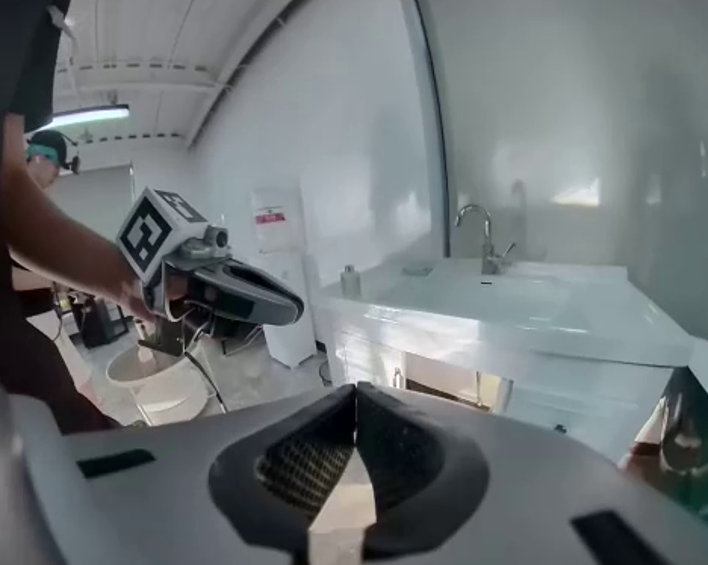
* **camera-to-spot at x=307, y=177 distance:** 1.35 meters
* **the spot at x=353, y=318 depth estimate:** 0.71 meters
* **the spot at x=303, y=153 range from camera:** 1.32 meters
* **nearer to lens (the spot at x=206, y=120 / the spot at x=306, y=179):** The spot at x=306, y=179
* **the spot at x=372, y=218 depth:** 1.10 meters
